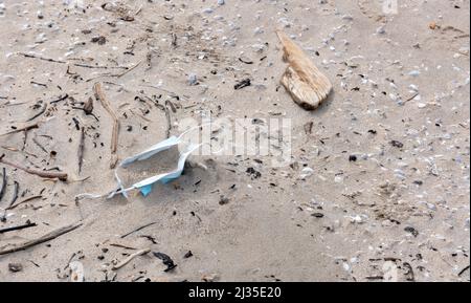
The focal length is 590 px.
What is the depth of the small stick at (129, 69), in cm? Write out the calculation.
Edge pixels: (117, 77), (142, 61)
Real size ≈ 17.0 cm
Apparent size = √((142 − 117)² + (77 − 61)²) = 30 px
Distance = focal length × real size / apparent size = 590 × 17.0 / 30 = 334.3 cm
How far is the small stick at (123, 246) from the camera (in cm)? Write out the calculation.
Edge pixels: (110, 243), (136, 249)
Real size ≈ 11.6 cm
Apparent size = √((136 − 110)² + (249 − 243)²) = 27 px
Distance = focal length × real size / apparent size = 590 × 11.6 / 27 = 253.5 cm
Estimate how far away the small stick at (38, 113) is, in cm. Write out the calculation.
Edge pixels: (28, 121), (46, 103)
Real size ≈ 13.9 cm
Apparent size = √((46 − 28)² + (121 − 103)²) = 25 px
Distance = focal length × real size / apparent size = 590 × 13.9 / 25 = 328.0 cm
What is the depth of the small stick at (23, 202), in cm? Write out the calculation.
Edge pixels: (5, 209), (41, 195)
Real size ≈ 17.9 cm
Apparent size = √((41 − 5)² + (209 − 195)²) = 39 px
Distance = focal length × real size / apparent size = 590 × 17.9 / 39 = 270.8 cm
